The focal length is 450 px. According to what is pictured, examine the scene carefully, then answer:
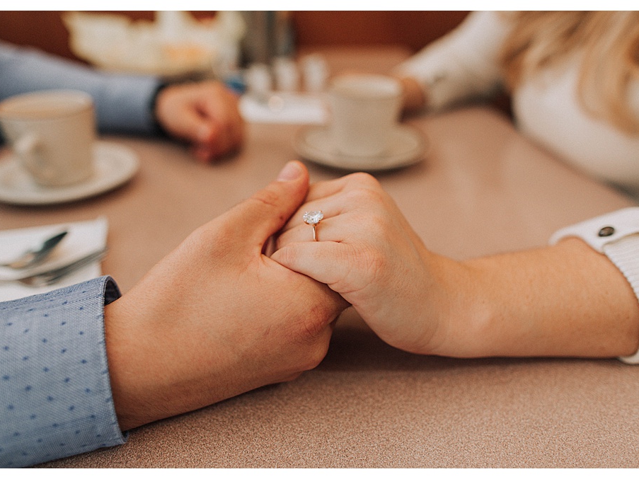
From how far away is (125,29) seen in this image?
1.50m

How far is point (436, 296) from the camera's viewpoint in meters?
0.38

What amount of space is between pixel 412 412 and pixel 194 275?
20cm

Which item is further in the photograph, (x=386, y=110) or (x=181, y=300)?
(x=386, y=110)

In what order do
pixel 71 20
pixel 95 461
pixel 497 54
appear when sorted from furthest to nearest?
pixel 71 20
pixel 497 54
pixel 95 461

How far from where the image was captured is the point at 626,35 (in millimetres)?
660

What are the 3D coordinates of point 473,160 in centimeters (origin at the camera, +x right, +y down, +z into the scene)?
(27, -14, 78)

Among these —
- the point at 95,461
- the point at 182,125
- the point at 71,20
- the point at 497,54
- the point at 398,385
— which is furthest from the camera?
the point at 71,20

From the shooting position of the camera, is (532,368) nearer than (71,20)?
Yes

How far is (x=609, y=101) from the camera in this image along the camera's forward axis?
669 millimetres

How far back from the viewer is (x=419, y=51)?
1903 millimetres

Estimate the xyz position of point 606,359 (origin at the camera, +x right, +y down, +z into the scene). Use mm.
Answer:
(260, 109, 411)

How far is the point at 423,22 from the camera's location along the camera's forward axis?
1.84 metres

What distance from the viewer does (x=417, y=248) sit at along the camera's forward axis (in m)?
0.41

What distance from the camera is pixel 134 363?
0.32 metres

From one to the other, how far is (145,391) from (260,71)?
95 cm

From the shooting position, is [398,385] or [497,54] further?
[497,54]

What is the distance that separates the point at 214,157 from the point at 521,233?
1.62 feet

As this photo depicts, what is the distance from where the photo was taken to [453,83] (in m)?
1.04

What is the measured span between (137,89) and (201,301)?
2.22 ft

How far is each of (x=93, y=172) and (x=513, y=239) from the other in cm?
60

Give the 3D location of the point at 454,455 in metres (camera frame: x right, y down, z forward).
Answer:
(0.09, 0.15, 0.32)

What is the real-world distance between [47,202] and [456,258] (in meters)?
0.53
